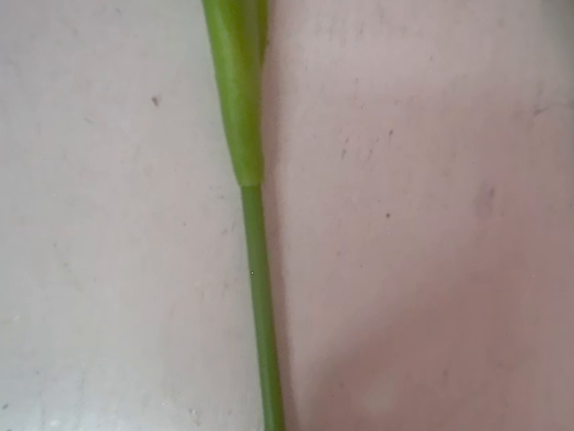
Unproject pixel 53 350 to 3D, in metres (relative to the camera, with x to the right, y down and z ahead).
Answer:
(-0.059, 0.032, 0.117)

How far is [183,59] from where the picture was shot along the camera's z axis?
114mm

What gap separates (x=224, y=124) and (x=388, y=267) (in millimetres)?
49

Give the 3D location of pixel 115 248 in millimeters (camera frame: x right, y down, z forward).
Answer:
(-43, 8, 115)

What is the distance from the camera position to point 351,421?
0.110 meters

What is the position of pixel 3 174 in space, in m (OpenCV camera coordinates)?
(-0.072, -0.009, 0.118)

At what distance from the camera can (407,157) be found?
10.8 cm

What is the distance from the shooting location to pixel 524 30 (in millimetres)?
106

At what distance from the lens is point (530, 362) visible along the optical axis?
0.105 meters

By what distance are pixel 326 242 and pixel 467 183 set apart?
3.5cm

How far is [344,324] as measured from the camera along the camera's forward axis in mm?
110

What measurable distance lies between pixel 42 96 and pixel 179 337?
0.215 ft

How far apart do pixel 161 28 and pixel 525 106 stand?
0.088 metres

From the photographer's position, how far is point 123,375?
0.115 m

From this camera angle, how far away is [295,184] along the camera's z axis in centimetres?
11.1

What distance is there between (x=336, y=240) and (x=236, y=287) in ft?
0.087

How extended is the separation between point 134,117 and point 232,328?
0.054 meters

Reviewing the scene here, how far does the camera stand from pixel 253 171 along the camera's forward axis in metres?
0.107
